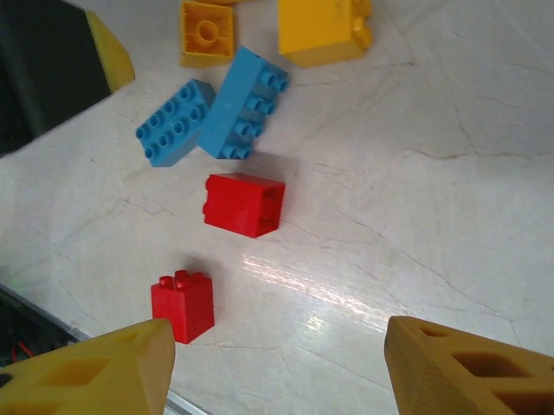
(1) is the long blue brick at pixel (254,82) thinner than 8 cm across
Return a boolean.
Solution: True
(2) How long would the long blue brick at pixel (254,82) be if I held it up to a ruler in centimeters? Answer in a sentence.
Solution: Judging from the image, the long blue brick at pixel (254,82) is about 6 cm long.
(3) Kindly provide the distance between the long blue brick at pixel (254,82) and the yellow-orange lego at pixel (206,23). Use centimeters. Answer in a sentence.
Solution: As the crow flies, the long blue brick at pixel (254,82) to the yellow-orange lego at pixel (206,23) is 6 cm.
